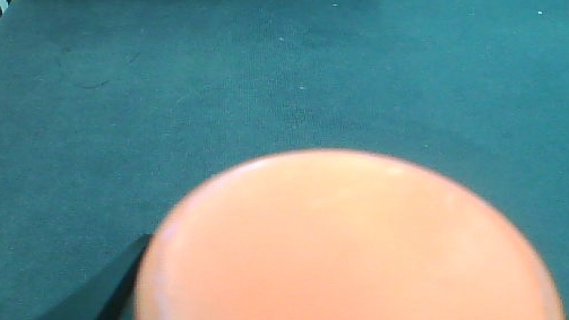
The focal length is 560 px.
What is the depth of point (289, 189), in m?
0.104
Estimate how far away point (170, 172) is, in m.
0.582
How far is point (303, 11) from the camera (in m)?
0.844
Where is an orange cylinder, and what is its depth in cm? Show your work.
Pixel: (317, 276)
Edges: (138, 278), (550, 278)
Size in the image = 550 - 138 = 412 px
Actual size ≈ 6.8 cm
Depth = focal length × actual size / size in the image = 560 × 6.8 / 412 = 9.2 cm
